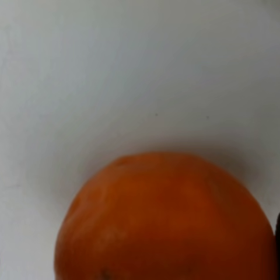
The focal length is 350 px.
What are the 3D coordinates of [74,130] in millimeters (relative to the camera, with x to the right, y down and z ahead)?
(-25, -4, 136)

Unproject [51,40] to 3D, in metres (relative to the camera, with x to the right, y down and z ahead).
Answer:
(-0.032, -0.036, 0.128)

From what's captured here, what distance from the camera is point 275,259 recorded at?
0.110 meters

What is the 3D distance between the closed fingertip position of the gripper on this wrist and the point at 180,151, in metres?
0.038

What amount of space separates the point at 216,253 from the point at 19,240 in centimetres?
9.0

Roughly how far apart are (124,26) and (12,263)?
0.357 ft

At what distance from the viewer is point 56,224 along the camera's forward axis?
14.6cm

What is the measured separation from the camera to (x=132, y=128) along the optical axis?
13.7 cm

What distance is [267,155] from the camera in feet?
0.466

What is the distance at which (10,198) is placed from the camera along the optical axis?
5.62 inches

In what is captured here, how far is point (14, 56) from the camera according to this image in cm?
12.9

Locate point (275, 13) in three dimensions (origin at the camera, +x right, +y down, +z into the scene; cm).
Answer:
(4.8, -4.5, 12.9)

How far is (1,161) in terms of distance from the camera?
13.9 cm

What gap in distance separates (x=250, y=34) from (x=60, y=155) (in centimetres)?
8.4

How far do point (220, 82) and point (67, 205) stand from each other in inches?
3.07

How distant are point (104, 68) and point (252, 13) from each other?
2.22 inches

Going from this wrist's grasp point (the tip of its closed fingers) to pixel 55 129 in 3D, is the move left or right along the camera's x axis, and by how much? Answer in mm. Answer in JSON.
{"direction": "left", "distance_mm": 33}

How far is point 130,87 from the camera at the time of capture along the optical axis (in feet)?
0.436

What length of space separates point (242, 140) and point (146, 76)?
0.045 meters

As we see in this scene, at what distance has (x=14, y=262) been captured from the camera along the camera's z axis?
0.493 feet

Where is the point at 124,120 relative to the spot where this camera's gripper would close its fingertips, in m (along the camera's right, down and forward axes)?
(-0.006, -0.039, 0.017)
